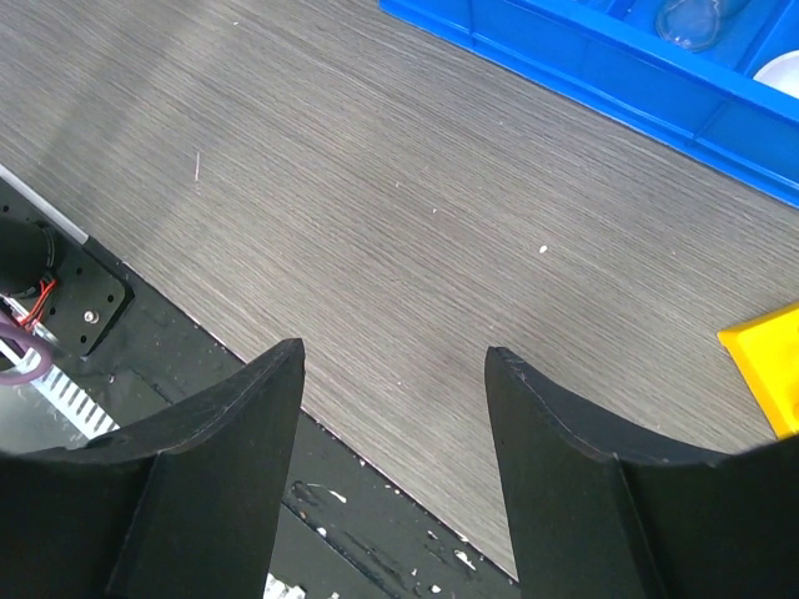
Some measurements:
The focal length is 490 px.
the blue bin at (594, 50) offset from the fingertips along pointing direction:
0.207 m
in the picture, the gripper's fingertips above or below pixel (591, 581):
above
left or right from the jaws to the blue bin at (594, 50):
right
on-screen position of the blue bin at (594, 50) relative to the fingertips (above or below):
above
